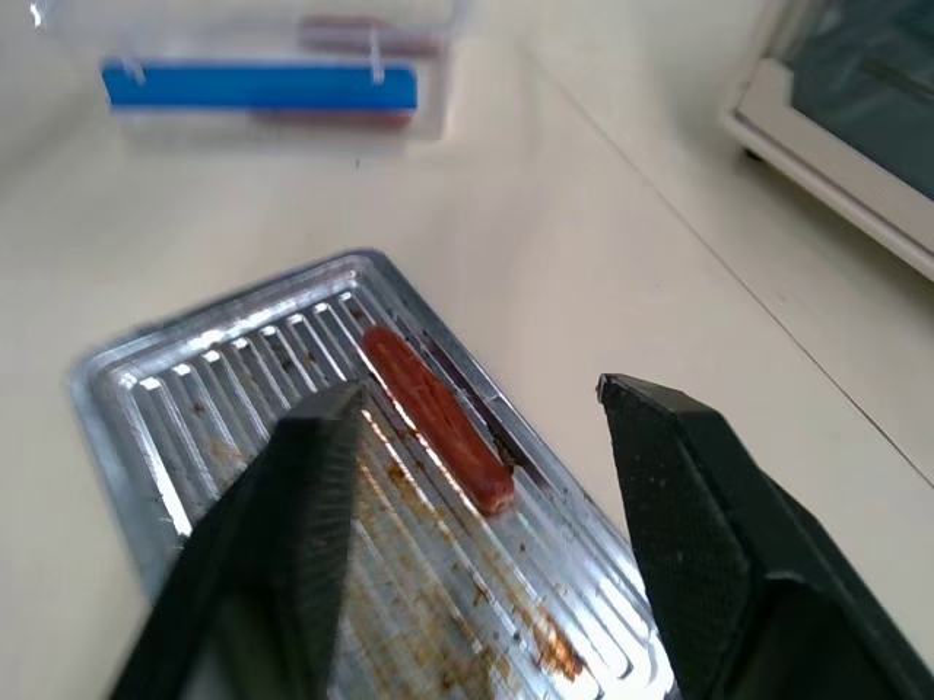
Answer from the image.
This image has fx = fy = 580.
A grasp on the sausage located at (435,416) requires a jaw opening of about 2cm.
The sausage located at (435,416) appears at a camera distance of 22cm.
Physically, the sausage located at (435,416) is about 9cm in length.
